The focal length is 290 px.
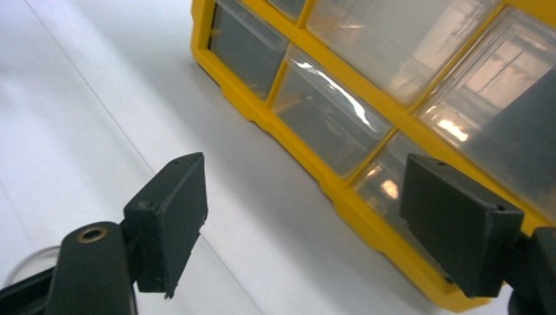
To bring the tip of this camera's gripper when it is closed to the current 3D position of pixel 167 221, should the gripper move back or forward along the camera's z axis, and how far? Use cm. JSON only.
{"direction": "back", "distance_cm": 4.2}

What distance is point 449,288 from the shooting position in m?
0.239

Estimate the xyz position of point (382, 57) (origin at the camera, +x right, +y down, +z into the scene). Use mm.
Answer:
(79, -75, 215)

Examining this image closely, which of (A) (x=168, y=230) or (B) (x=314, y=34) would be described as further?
(B) (x=314, y=34)

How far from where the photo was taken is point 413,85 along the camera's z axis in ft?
0.678

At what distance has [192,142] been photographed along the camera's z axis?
28.5 centimetres

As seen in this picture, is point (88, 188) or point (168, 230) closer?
point (168, 230)

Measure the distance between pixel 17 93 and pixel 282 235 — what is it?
0.875ft

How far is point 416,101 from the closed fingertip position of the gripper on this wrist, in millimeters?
142

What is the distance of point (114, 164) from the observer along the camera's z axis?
0.793 ft

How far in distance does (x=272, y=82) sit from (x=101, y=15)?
25.5cm

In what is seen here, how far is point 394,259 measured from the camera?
25.9cm

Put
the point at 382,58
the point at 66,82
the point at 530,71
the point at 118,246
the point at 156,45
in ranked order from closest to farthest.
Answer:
the point at 118,246
the point at 530,71
the point at 382,58
the point at 66,82
the point at 156,45

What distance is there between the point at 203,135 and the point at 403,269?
23.0 centimetres

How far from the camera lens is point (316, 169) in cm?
28.9

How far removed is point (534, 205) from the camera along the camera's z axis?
0.600ft

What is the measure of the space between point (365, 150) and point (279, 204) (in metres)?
0.093

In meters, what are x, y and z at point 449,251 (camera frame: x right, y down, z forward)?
(0.048, 0.026, 0.079)

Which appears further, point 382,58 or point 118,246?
point 382,58

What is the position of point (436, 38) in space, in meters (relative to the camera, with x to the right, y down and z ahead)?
(0.105, -0.078, 0.187)

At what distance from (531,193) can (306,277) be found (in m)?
0.167

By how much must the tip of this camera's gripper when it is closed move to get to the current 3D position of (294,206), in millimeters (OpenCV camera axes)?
(7, 41, 163)

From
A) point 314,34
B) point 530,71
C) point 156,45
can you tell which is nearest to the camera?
point 530,71

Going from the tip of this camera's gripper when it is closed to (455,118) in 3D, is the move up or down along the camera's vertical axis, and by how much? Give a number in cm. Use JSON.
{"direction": "up", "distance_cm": 3.3}

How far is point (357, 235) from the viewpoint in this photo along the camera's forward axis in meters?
0.278

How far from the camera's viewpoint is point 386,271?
0.263 metres

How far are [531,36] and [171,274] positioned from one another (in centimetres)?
20.9
